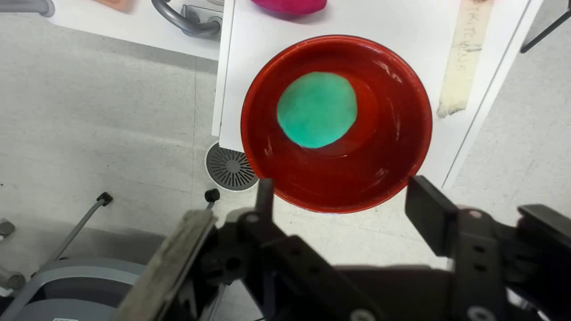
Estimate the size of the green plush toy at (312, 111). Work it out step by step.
True span ≈ 8.1 cm
Edges: (283, 129), (352, 88)
Apparent span = √((352 - 283)² + (129 - 88)²) = 80 px
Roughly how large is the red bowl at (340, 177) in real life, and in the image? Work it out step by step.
True span ≈ 15.8 cm
Edges: (241, 124), (431, 124)
Apparent span = 431 - 241 = 190 px
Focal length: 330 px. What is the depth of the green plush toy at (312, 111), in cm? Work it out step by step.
Distance from the camera = focal length × true span / apparent span = 330 × 8.1 / 80 = 33.4 cm
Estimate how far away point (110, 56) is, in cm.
122.6
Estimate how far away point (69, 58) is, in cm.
125.2
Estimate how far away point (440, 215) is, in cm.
13.5
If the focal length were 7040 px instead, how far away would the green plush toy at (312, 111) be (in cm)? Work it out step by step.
Distance from the camera = focal length × true span / apparent span = 7040 × 8.1 / 80 = 712.8 cm
